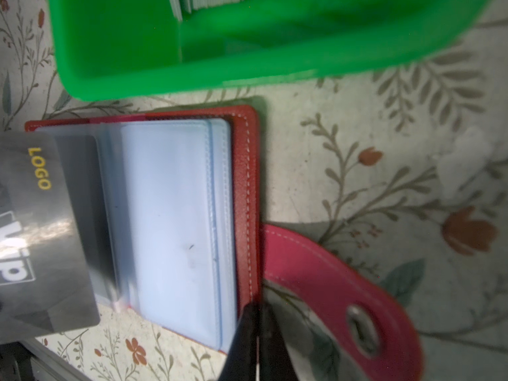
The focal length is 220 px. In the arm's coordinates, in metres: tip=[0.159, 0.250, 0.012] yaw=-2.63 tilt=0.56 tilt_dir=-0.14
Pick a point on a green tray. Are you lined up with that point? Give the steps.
Green tray: at (127, 51)
Going straight down, the gripper lands at: (260, 310)
Gap right in the picture ≈ -0.037 m
Gap up in the picture ≈ 0.095 m
Picture right, in the arm's axes = (cos(yaw), sin(yaw)) = (cos(-2.63), sin(-2.63)) = (-0.872, -0.490)
Picture up, in the arm's axes = (-sin(yaw), cos(yaw)) = (0.490, -0.872)
Move = gap right × picture right + gap up × picture up = -0.037 × (-0.872, -0.490) + 0.095 × (0.490, -0.872) = (0.079, -0.065) m
Target = tip + move = (0.159, 0.250) + (0.079, -0.065) = (0.238, 0.185) m
Length of the move = √(0.079² + (-0.065)²) = 0.102 m
Lined up (within 0.02 m)? 0.102 ≥ 0.02, so no
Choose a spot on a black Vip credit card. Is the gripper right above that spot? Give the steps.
Black Vip credit card: at (16, 245)
Going straight down, the gripper lands at: (260, 310)
Gap right in the picture ≈ -0.090 m
Gap up in the picture ≈ 0.028 m
Picture right, in the arm's axes = (cos(yaw), sin(yaw)) = (cos(-2.63), sin(-2.63)) = (-0.872, -0.490)
Picture up, in the arm's axes = (-sin(yaw), cos(yaw)) = (0.490, -0.872)
Move = gap right × picture right + gap up × picture up = -0.090 × (-0.872, -0.490) + 0.028 × (0.490, -0.872) = (0.092, 0.020) m
Target = tip + move = (0.159, 0.250) + (0.092, 0.020) = (0.251, 0.270) m
Length of the move = √(0.092² + 0.020²) = 0.094 m
Lined up (within 0.02 m)? 0.094 ≥ 0.02, so no
